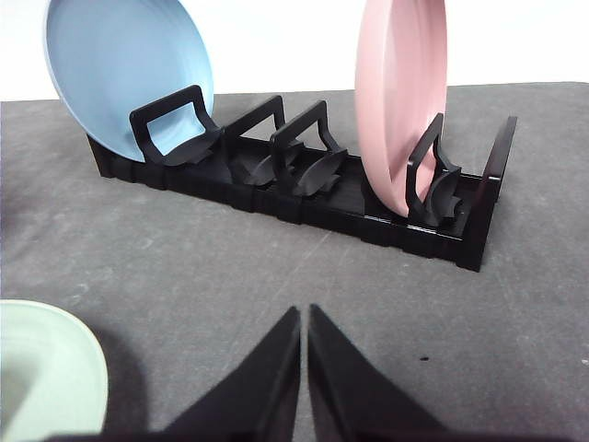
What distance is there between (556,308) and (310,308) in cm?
16.4

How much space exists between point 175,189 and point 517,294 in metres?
0.327

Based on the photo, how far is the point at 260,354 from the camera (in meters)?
0.093

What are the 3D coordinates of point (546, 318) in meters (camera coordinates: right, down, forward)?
(0.159, 0.064, 0.272)

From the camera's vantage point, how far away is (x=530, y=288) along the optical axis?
11.62 inches

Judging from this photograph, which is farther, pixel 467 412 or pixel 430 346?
pixel 430 346

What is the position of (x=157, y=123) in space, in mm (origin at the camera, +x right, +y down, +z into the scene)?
(-162, -108, 468)

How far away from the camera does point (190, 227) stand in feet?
1.238

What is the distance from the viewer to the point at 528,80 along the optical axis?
0.681 metres

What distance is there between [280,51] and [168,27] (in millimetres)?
230

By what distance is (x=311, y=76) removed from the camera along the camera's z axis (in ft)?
2.270

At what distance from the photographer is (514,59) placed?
2.173 ft

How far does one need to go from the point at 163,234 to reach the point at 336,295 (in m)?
0.170

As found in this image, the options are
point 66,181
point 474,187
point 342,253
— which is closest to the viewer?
point 342,253

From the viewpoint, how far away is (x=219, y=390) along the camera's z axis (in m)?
0.078

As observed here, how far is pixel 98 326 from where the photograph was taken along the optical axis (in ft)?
0.929

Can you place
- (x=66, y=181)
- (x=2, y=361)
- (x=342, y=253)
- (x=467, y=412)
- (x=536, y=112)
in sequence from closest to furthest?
(x=467, y=412) < (x=2, y=361) < (x=342, y=253) < (x=66, y=181) < (x=536, y=112)

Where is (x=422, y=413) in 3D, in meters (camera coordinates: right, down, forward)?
(0.021, 0.033, 0.072)

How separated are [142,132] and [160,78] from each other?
0.096 m

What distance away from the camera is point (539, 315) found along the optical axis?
27.4 centimetres

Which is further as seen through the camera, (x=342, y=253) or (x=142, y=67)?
(x=142, y=67)

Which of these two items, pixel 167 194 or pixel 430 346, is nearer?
pixel 430 346

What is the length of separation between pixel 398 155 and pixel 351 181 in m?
0.079
